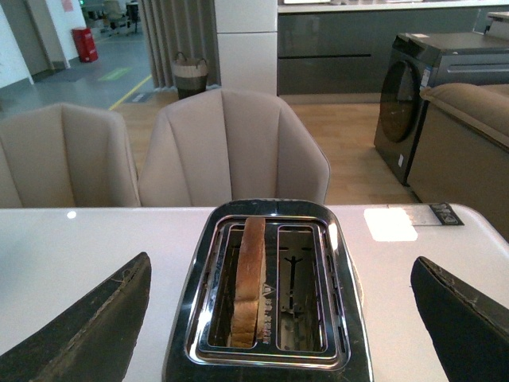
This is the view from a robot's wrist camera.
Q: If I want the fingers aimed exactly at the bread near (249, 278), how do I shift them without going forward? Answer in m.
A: left by 0.012 m and down by 0.108 m
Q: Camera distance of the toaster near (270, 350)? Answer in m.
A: 0.227 m
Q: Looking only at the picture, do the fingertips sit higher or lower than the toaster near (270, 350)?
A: higher
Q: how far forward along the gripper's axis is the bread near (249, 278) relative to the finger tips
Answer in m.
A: 0.102 m
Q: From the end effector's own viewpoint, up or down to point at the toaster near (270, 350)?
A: down
